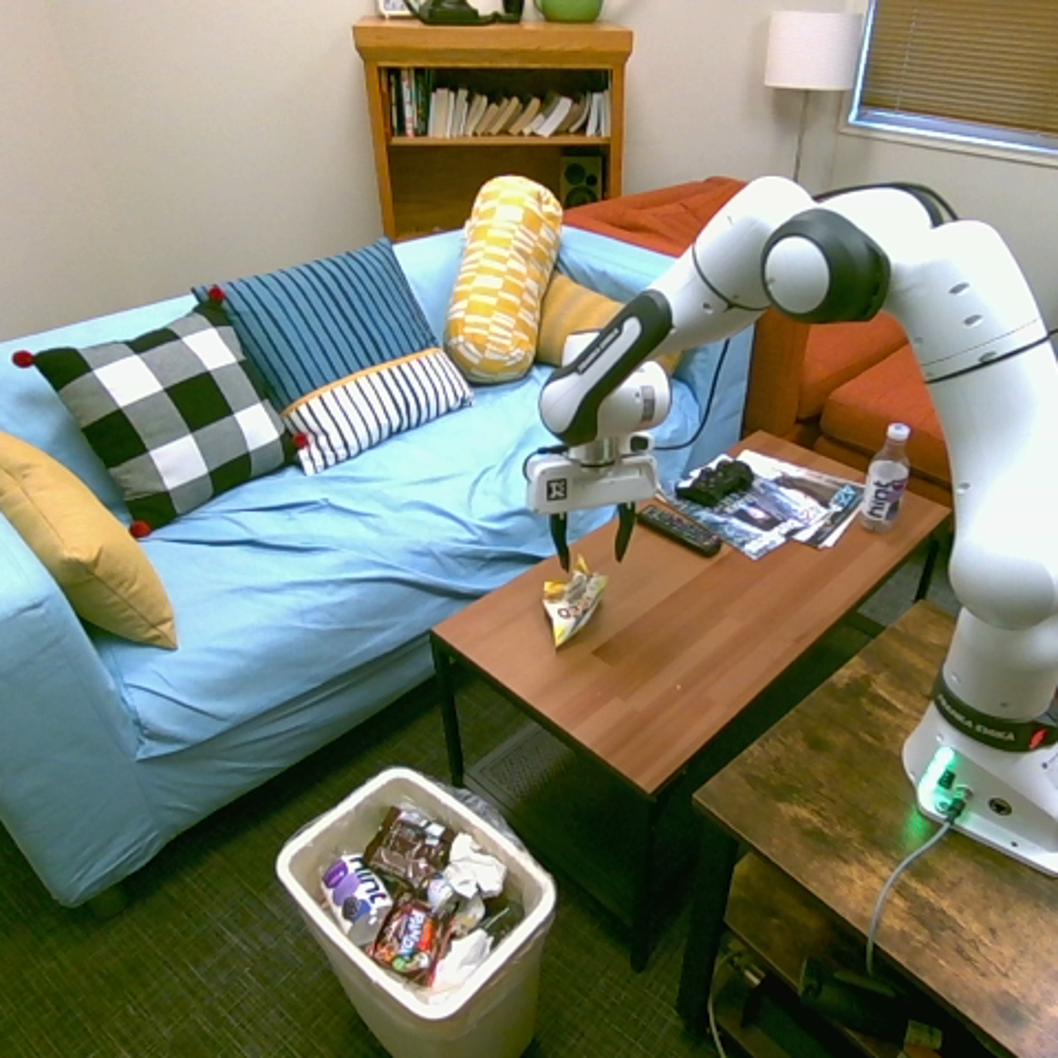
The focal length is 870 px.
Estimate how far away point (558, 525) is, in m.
1.266
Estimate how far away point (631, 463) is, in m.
1.274
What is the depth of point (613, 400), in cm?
108.8
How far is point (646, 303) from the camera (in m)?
0.959
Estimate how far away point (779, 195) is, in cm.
85.7
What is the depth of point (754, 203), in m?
0.864
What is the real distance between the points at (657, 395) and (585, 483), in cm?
19.2
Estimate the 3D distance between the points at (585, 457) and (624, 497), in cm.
10.4
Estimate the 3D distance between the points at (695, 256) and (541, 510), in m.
0.444
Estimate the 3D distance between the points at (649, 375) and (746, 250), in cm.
27.1
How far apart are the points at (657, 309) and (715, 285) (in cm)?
6.7
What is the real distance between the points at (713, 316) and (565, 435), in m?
0.245
